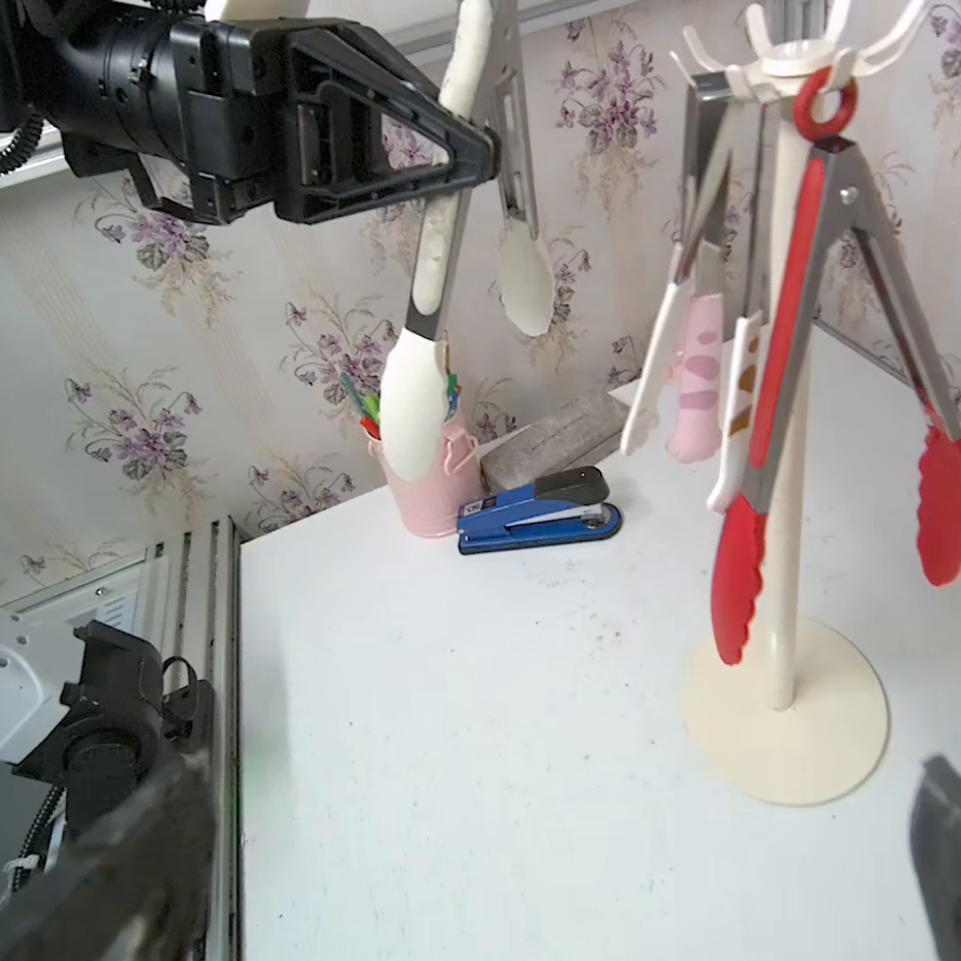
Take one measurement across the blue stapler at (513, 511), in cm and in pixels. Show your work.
True size ≈ 13.9 cm
Edges: (458, 518), (606, 501)
Apparent size = √((606 - 458)² + (518 - 501)²) = 149 px
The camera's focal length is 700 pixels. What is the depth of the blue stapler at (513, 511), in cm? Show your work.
Depth = focal length · true size / apparent size = 700 · 13.9 / 149 = 65.3 cm
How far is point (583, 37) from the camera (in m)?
0.69
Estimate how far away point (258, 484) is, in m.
0.78
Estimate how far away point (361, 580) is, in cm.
66.5
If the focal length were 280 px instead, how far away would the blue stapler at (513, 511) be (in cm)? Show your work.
Depth = focal length · true size / apparent size = 280 · 13.9 / 149 = 26.1 cm
